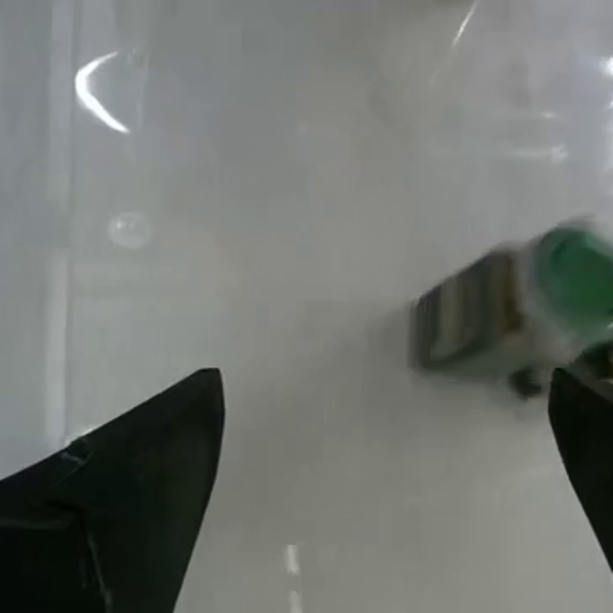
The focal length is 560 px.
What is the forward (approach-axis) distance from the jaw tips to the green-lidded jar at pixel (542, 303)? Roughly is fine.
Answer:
3 inches
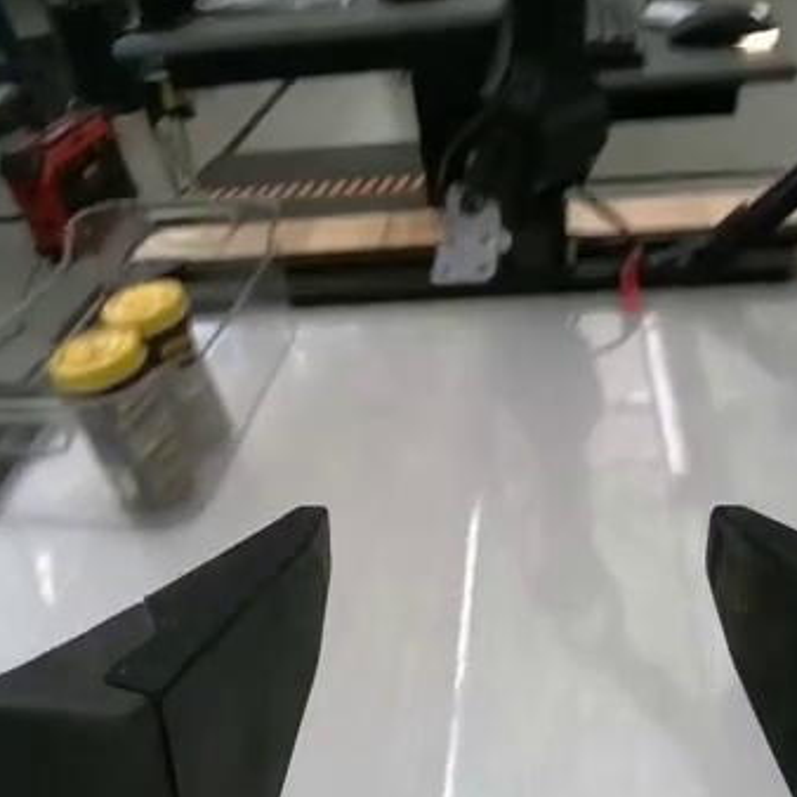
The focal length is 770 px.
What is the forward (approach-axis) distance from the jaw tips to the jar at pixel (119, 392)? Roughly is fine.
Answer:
11 inches
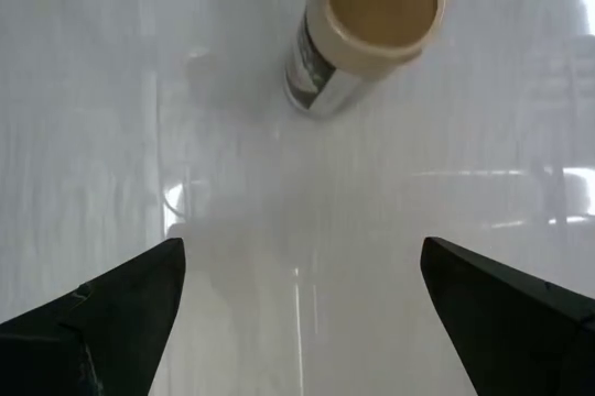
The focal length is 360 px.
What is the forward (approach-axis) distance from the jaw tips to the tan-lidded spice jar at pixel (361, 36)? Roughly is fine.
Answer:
3 inches
